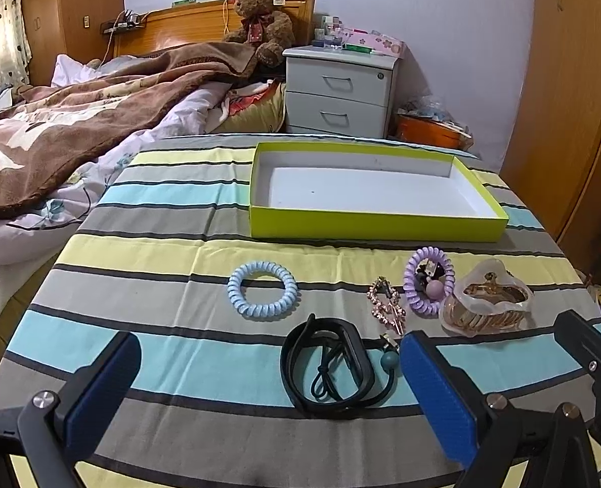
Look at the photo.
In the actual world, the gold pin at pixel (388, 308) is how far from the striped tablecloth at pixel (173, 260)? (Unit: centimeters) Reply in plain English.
Around 18.2 centimetres, point to point.
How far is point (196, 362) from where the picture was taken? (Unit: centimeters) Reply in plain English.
Estimated at 18.4 centimetres.
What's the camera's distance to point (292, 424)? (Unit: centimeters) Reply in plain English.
Close to 15.9 centimetres.
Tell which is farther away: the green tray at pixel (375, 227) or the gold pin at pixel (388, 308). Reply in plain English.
The green tray, it's more distant.
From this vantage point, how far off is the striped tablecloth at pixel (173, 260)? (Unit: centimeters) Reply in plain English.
That's 25.2 centimetres.
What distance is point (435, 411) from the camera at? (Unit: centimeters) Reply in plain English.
Looks like 8.2 centimetres.
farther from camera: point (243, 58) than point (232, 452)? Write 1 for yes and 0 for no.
1
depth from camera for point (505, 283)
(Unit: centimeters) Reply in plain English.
21.8 centimetres.
